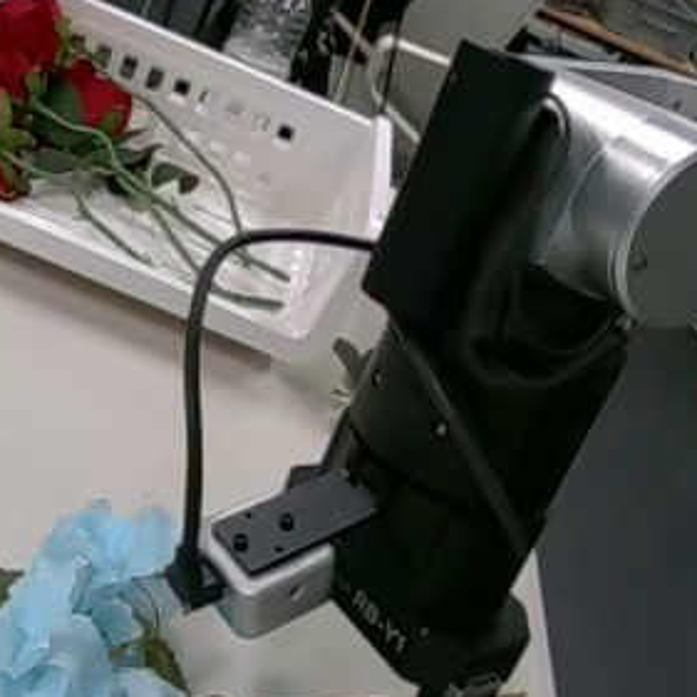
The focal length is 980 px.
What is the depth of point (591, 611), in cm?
180.4
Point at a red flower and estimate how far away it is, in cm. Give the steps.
Position in the image: (33, 26)
Edges: (1, 5), (62, 38)
Size in the image = sqrt((62 - 1)^2 + (38 - 5)^2) = 69 px
True size: about 5.5 cm
Distance = focal length * true size / size in the image = 980 * 5.5 / 69 = 78.1 cm
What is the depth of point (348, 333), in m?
0.76
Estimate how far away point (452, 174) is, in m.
0.33
